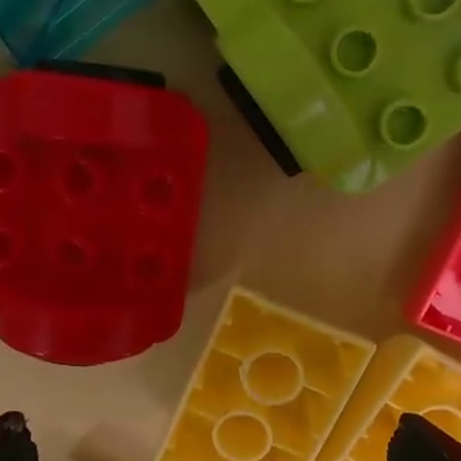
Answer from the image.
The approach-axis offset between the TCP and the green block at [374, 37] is 3.3 centimetres.
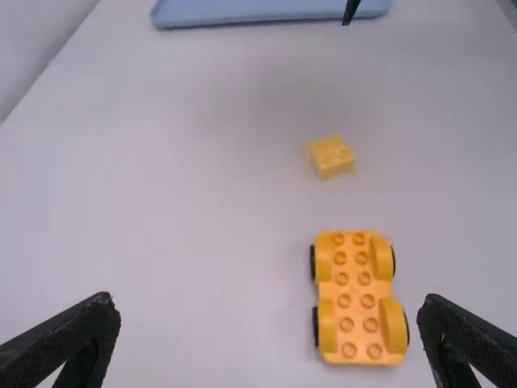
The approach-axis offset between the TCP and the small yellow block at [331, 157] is 21.1 centimetres.
